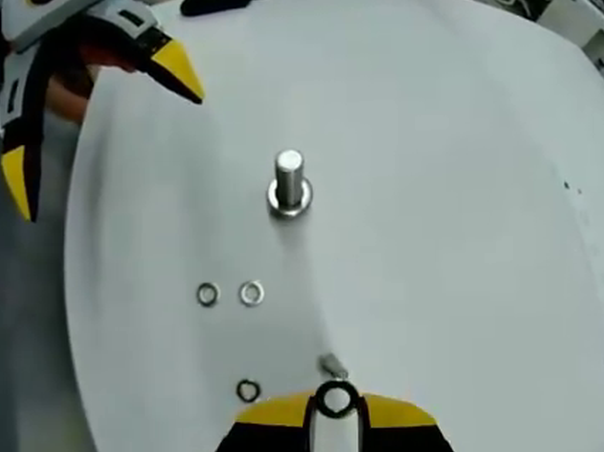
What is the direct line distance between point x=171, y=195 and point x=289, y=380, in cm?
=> 18.2 cm
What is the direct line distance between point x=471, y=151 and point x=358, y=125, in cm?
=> 12.5 cm
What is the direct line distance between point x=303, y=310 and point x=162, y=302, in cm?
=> 11.3 cm
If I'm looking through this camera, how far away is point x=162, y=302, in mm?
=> 217 mm
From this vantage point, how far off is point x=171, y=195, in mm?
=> 249 mm
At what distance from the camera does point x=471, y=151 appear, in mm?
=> 281 mm
